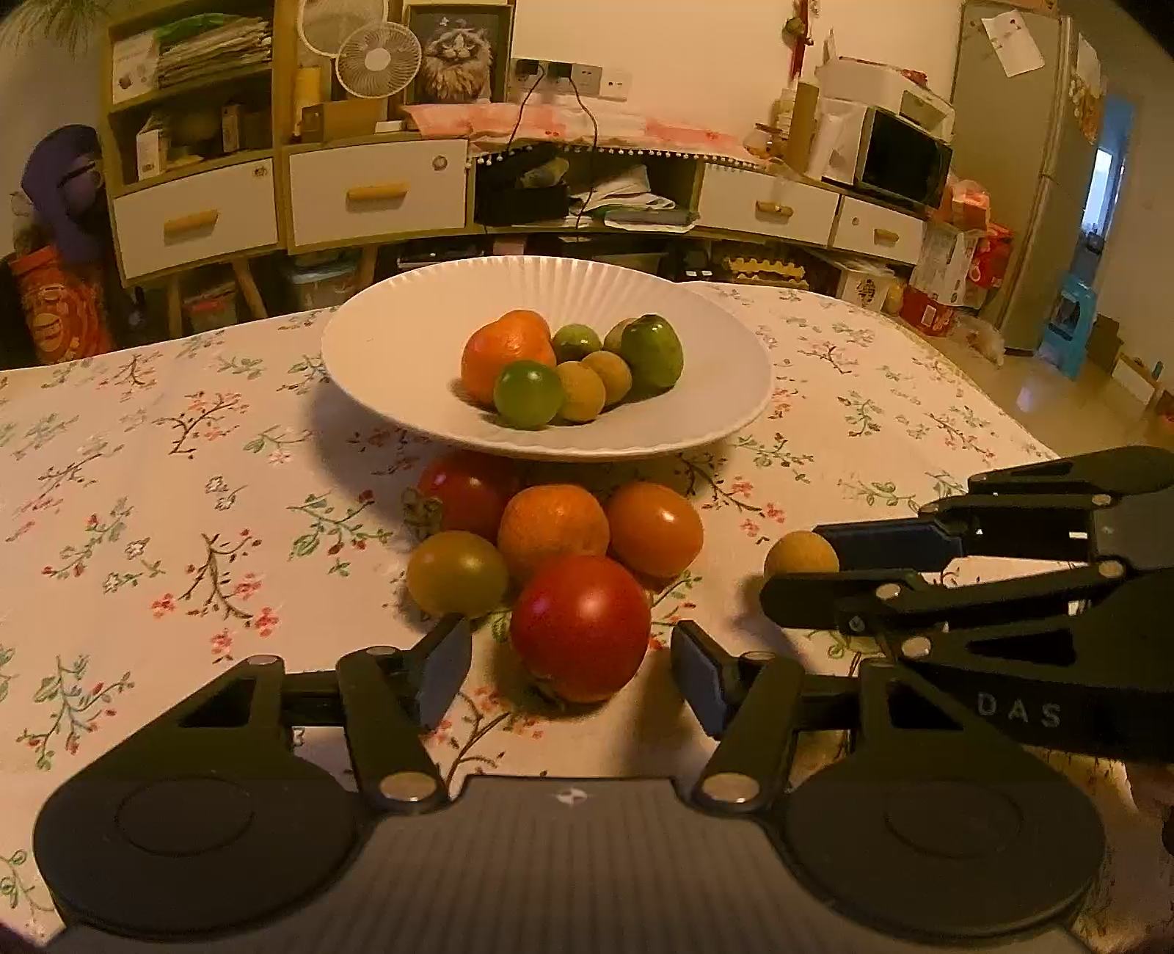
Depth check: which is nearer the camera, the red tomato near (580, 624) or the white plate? the red tomato
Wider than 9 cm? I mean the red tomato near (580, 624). no
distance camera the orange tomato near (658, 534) 17.5 cm
